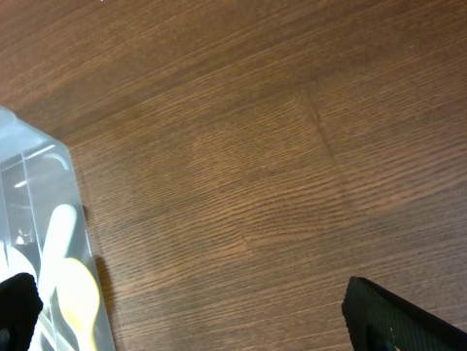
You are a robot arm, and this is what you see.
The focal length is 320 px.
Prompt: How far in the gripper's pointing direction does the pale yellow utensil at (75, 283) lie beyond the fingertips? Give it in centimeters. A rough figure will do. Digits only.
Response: 11

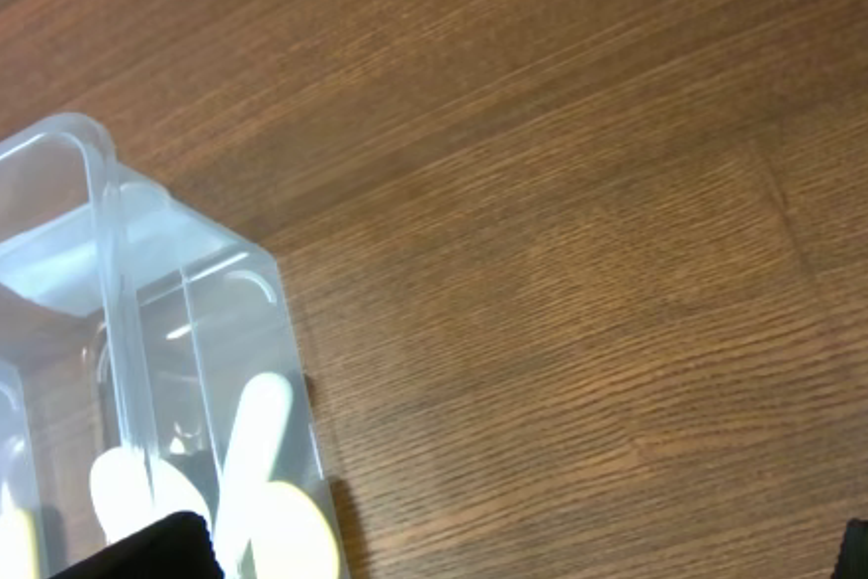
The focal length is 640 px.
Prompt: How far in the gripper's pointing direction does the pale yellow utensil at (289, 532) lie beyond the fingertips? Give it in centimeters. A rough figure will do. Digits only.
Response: 11

